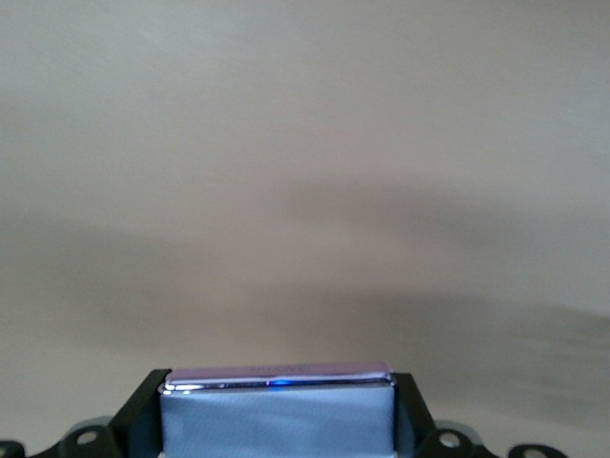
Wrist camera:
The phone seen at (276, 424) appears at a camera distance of 0.133 metres.
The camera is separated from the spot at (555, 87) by 0.287 metres.
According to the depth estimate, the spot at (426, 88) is 0.291 metres from the camera.
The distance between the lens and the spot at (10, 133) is 0.308 metres.
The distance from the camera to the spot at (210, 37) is 0.287 metres.
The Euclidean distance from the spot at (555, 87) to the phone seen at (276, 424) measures 0.286 metres.
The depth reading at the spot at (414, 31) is 0.282 metres.
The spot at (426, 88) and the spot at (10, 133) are 0.296 metres apart.
